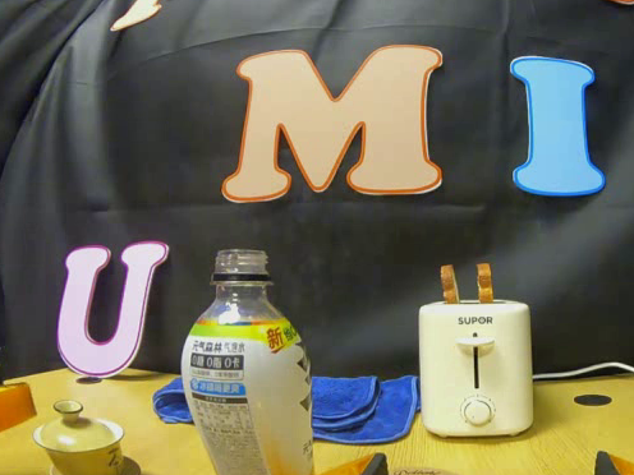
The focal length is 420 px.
Does the bottle fall at a range of less than 7 centimeters from the camera? Reply YES or NO. Don't guess: give N/A if it isn't shown.
Answer:
NO
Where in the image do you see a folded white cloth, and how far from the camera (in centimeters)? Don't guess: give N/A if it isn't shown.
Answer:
N/A
